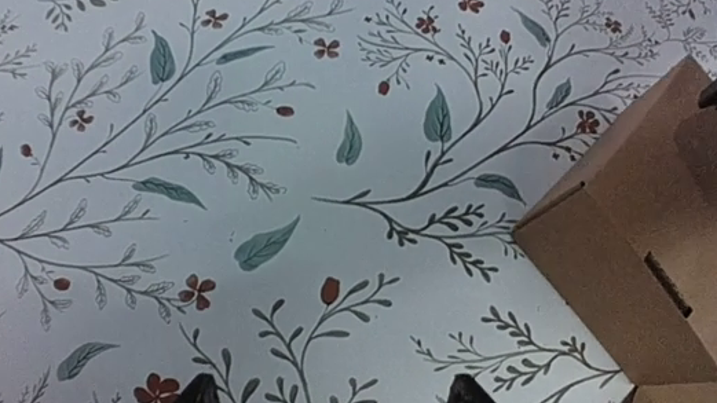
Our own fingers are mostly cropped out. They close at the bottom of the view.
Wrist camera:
Robot, how far forward along the gripper's axis is the box near (654, 235) from your fingertips? Reply in plain English.
Looks like 0.055 metres.
Give the two-axis move, ignoring depth, that centers the gripper on the box near (654, 235). Reply in plain English.
The move is 0.115 metres to the right and 0.002 metres up.
